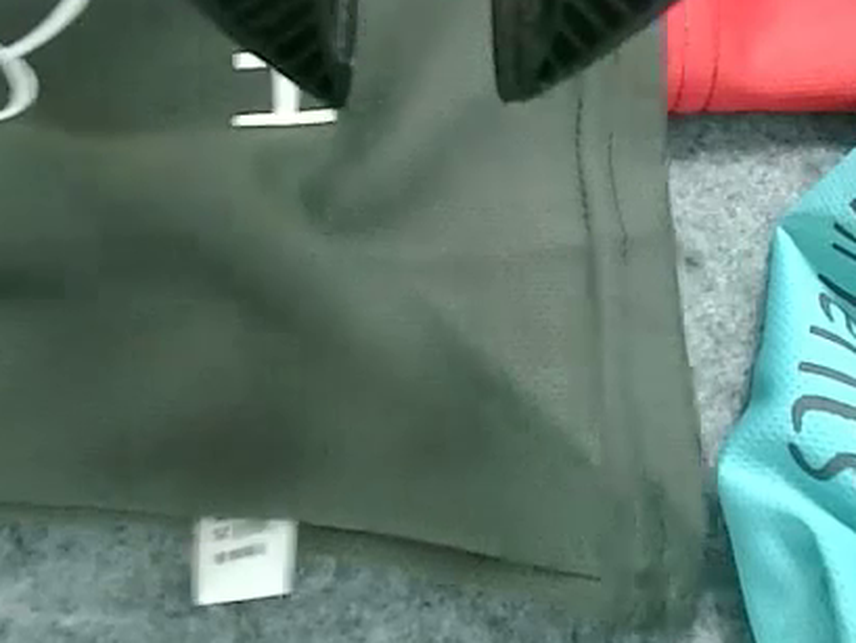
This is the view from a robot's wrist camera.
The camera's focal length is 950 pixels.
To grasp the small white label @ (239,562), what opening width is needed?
1.8 centimeters
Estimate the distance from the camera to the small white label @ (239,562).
17.4 centimeters
